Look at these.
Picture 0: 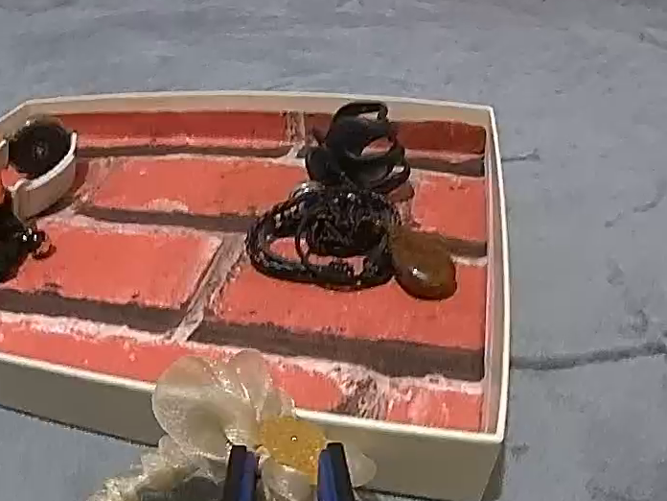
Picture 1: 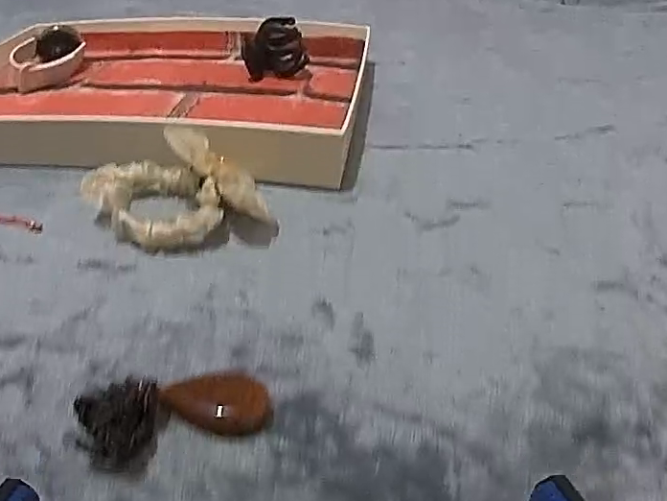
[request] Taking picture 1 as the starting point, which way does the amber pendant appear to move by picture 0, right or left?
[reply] right
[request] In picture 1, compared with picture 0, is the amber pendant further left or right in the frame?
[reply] left
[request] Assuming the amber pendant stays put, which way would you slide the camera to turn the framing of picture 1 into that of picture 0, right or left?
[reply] left
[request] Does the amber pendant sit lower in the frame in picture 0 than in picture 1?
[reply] no
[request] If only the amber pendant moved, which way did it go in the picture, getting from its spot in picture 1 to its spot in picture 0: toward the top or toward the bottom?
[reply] toward the top
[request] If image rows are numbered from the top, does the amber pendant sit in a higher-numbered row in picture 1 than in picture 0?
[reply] yes
